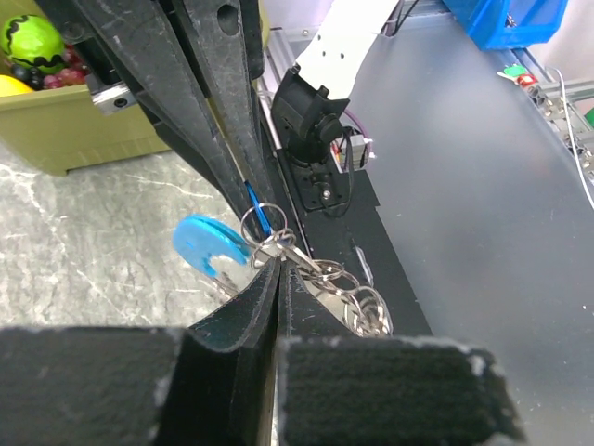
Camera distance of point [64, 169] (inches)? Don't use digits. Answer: twenty inches
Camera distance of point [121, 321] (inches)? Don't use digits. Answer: seventeen inches
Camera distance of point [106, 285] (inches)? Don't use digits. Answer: eighteen inches
